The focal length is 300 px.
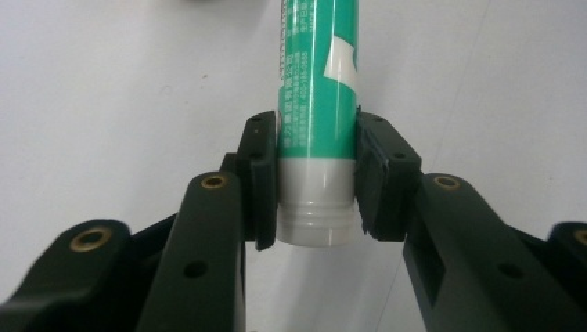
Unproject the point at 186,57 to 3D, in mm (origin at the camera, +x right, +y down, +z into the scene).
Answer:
(-68, -69, 190)

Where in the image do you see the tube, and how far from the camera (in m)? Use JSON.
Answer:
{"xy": [319, 130], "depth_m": 0.081}

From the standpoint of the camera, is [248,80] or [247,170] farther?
[248,80]

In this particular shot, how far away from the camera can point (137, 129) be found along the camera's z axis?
0.595 ft

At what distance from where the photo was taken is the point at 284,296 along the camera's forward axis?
151 millimetres

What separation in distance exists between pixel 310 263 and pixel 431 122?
101mm

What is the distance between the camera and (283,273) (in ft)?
0.50

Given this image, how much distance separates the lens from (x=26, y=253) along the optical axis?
0.17 m

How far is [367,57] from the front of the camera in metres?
0.18

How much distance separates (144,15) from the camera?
0.20 metres

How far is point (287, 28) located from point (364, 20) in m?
0.12

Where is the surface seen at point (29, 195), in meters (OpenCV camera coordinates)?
(-0.158, 0.018, 0.178)

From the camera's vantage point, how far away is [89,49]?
199 mm

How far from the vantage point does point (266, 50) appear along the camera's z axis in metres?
0.18

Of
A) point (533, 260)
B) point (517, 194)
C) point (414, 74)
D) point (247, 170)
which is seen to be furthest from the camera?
point (414, 74)

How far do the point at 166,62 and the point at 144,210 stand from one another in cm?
9.4

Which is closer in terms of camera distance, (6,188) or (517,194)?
(517,194)

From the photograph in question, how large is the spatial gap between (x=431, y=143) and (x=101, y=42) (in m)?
0.22
